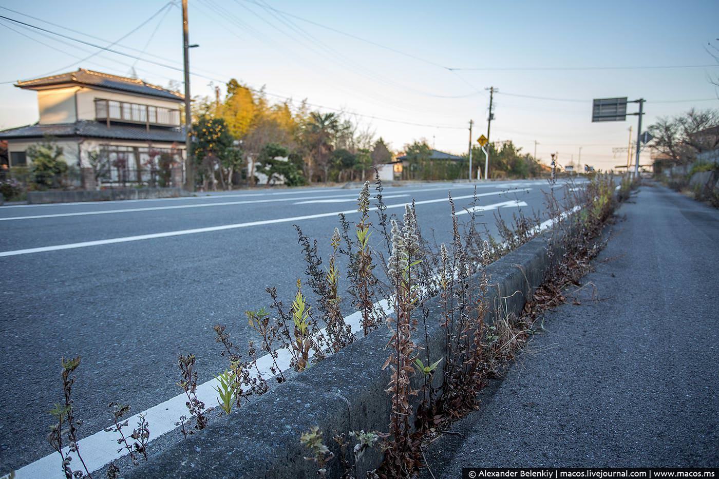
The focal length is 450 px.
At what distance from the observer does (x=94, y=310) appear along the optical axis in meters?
3.14

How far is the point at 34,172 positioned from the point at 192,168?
6.00m

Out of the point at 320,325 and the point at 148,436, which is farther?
the point at 320,325

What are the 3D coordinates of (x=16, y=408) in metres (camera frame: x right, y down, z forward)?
(-1.47, 0.72, 1.94)

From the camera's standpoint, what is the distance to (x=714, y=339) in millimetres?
2734

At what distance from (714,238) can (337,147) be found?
35.1m

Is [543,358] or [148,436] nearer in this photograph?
[148,436]

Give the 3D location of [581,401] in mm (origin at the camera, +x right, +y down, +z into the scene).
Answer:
(988, 721, 2014)

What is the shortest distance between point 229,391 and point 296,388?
1.77ft

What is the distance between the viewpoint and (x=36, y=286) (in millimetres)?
3705

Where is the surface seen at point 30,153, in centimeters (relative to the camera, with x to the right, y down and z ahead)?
(-1282, -334, 1761)

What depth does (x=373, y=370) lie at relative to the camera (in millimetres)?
1548

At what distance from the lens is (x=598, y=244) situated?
18.6 ft

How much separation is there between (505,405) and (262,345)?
1.20 meters

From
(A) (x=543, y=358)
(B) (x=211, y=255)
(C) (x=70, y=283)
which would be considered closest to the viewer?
(A) (x=543, y=358)

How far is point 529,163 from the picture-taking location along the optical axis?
58375mm

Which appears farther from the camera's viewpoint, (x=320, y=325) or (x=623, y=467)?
(x=320, y=325)

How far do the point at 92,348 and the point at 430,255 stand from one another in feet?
8.42

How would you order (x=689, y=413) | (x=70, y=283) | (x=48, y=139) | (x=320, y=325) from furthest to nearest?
(x=48, y=139) → (x=70, y=283) → (x=320, y=325) → (x=689, y=413)

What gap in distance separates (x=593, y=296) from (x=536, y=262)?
25.3 inches

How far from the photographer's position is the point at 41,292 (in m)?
3.54

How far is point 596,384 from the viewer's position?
2160mm

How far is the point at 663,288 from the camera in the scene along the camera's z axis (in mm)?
3893
